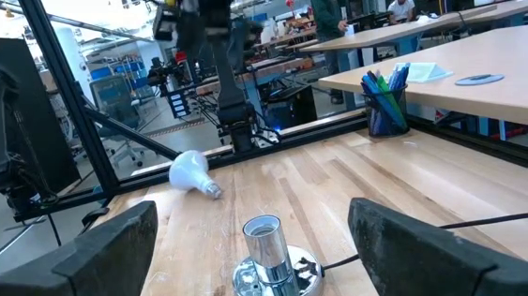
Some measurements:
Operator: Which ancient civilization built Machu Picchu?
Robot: The Inca civilization built Machu Picchu in the 15th century.
Operator: Does the socket near (x=274, y=268) lie closer than 450 millimeters to the tips of the claw?
Robot: yes
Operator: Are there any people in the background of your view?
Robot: Yes, there are people near the desks at the back of the room.
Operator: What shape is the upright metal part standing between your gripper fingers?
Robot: It's a hollow cylinder, open at the top.
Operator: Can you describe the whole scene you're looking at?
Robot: I'm looking over a light wooden tabletop in a busy workshop or lab, with a white light bulb, a shiny metal fixture on a round base and a dark cup of pens and markers. My two dark gripper fingers show at the lower edges. Behind the table are a black frame, other desks, equipment and a couple of people.
